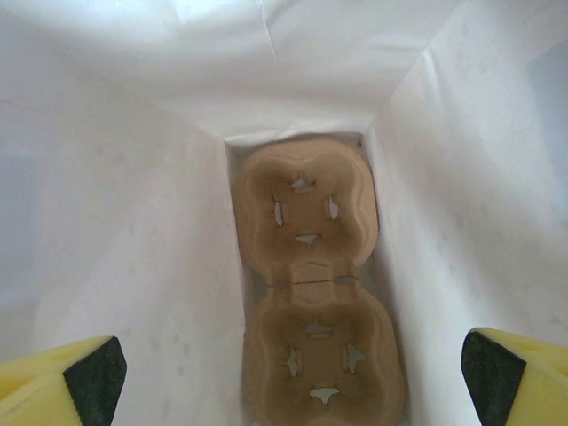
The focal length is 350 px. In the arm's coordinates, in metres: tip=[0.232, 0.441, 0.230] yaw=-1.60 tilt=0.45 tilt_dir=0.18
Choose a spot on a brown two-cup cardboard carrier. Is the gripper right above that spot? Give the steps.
Brown two-cup cardboard carrier: pixel (311, 284)
Where the gripper would land: (314, 263)
Gap right in the picture ~ -0.003 m
Gap up in the picture ~ -0.016 m
Picture right, in the arm's axes = (cos(yaw), sin(yaw)) = (cos(-1.60), sin(-1.60)) = (-0.029, -1.000)
Picture up, in the arm's axes = (-sin(yaw), cos(yaw)) = (1.000, -0.029)
Move = gap right * picture right + gap up * picture up = -0.003 * (-0.029, -1.000) + (-0.016) * (1.000, -0.029) = (-0.016, 0.003) m
Goal = tip + move = (0.232, 0.441) + (-0.016, 0.003) = (0.216, 0.444) m
Distance to move = sqrt((-0.016)**2 + 0.003**2) = 0.016 m
Lined up (within 0.02 m)? 0.016 < 0.02, so yes
